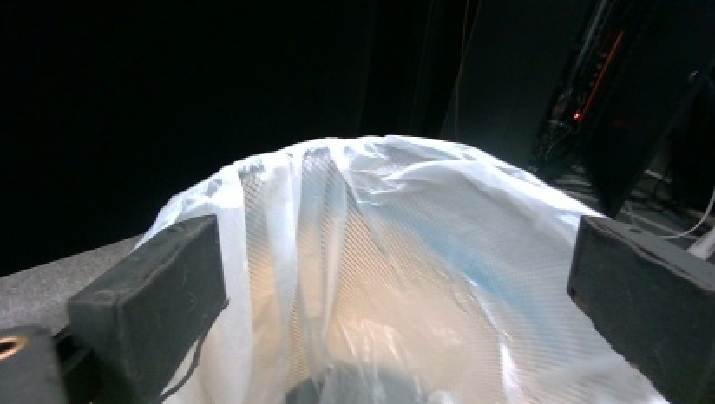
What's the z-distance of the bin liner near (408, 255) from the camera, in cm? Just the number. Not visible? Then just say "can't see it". 29.8
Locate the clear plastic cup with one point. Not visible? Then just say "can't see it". can't see it
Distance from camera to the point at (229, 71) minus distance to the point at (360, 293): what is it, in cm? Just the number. 67.1
